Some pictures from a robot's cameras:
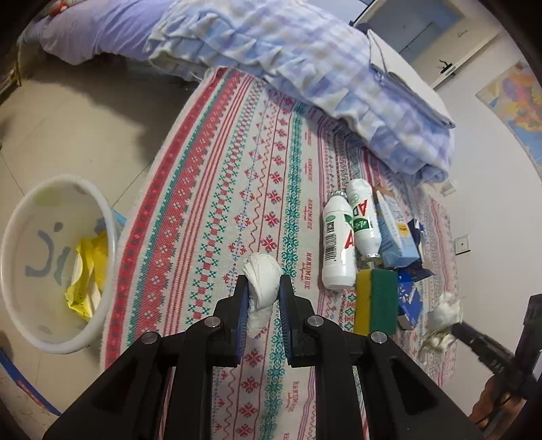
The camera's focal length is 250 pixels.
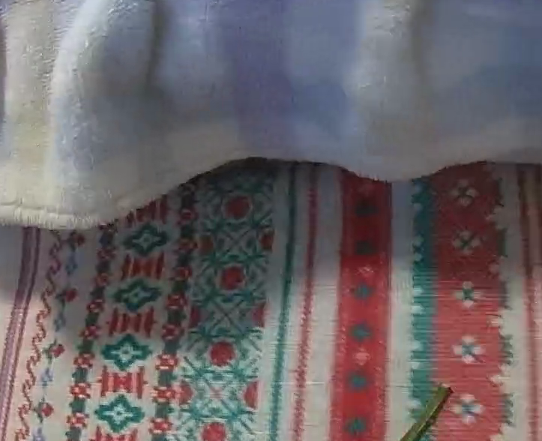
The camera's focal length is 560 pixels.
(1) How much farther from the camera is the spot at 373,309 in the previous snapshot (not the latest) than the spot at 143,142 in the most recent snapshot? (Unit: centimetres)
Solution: 9.1 cm
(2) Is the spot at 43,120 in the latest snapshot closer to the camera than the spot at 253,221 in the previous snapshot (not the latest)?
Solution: Yes
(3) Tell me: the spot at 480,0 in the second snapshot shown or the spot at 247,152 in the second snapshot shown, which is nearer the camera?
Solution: The spot at 480,0 in the second snapshot shown
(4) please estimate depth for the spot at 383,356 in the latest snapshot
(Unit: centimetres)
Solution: Around 14.0 cm
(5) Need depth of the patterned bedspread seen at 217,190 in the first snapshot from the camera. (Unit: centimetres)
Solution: Around 21.9 cm
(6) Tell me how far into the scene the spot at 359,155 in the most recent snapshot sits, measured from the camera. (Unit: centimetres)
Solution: Around 13.0 cm
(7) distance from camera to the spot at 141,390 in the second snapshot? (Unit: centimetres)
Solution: Around 15.8 cm
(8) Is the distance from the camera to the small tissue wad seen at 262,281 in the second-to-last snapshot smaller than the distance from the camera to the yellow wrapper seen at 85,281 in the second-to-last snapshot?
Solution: Yes
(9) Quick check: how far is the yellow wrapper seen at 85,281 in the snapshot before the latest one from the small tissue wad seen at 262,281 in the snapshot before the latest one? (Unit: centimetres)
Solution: Around 30.5 cm
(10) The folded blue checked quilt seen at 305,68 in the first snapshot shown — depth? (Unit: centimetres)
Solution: Around 26.8 cm
